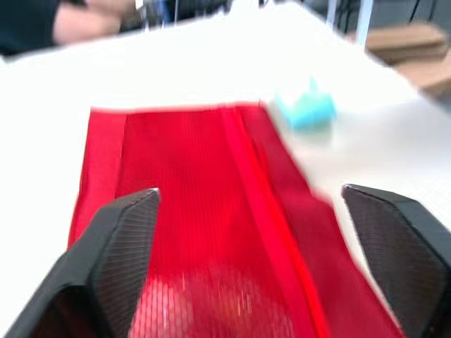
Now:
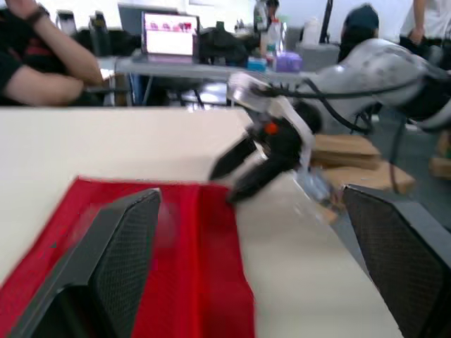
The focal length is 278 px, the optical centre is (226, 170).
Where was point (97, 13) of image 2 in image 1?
out of view
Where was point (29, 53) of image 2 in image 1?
out of view
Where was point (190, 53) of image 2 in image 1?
out of view
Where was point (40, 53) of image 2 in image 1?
out of view
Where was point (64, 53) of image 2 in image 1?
out of view
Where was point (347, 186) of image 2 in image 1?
on the gripper
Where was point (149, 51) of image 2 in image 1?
out of view
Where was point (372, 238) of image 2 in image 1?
on the gripper
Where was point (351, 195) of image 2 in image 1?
on the gripper
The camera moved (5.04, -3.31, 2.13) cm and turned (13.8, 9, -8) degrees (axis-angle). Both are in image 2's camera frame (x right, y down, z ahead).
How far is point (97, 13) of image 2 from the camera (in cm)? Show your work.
In image 1: out of view, so can't triangulate
Estimated depth ≈ 112.9 cm
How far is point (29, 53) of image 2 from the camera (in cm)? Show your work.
In image 1: out of view, so can't triangulate
Estimated depth ≈ 81.0 cm
